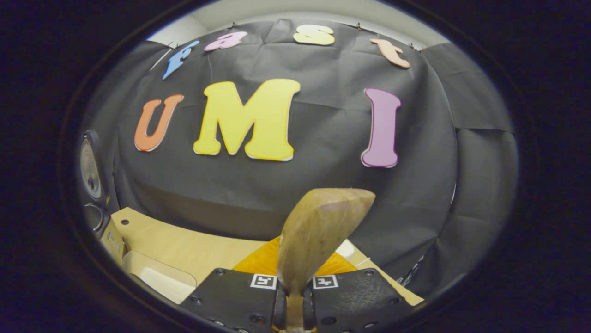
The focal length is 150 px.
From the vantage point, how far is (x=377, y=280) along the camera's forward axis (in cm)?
5.5

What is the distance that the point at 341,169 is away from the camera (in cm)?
42.9

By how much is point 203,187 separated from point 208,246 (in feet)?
0.804

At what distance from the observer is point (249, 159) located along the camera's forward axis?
0.443 meters

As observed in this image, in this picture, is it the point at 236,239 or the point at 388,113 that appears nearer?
the point at 388,113

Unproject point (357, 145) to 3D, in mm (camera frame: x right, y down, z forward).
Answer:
(189, -117, 407)

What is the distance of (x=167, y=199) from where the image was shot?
18.21 inches

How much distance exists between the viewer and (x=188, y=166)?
44.7cm

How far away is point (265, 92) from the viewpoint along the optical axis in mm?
410

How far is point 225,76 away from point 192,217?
63.4 cm

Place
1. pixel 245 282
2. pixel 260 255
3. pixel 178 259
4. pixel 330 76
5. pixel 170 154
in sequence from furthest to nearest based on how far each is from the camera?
pixel 170 154 > pixel 330 76 > pixel 178 259 > pixel 260 255 > pixel 245 282

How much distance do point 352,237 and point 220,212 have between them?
51.2cm

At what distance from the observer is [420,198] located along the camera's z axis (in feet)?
1.419

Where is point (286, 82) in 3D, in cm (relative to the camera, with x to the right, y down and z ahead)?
(-2.1, -36.7, 40.4)

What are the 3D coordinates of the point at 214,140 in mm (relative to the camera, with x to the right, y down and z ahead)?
(-254, -148, 438)

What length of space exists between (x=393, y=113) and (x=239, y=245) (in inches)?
29.62

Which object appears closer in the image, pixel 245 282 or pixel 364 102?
pixel 245 282

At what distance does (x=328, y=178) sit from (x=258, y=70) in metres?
0.504

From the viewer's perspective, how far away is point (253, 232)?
0.504m

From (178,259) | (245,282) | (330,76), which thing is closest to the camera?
(245,282)

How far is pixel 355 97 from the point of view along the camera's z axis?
0.389m

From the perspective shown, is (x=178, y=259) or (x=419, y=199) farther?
(x=419, y=199)

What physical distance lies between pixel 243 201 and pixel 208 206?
0.138 m
